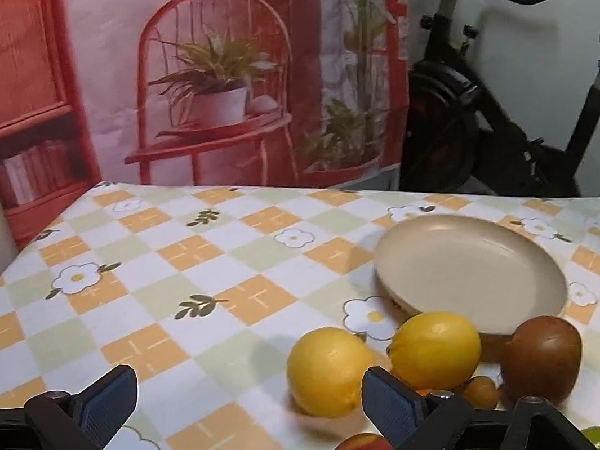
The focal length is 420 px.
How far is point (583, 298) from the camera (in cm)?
33.1
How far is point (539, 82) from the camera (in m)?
1.122
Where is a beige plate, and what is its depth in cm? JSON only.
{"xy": [476, 270], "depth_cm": 38.2}
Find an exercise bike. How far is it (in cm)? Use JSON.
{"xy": [448, 150], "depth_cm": 130.9}
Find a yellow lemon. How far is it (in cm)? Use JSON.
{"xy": [329, 361], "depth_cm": 24.9}
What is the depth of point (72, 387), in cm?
30.0
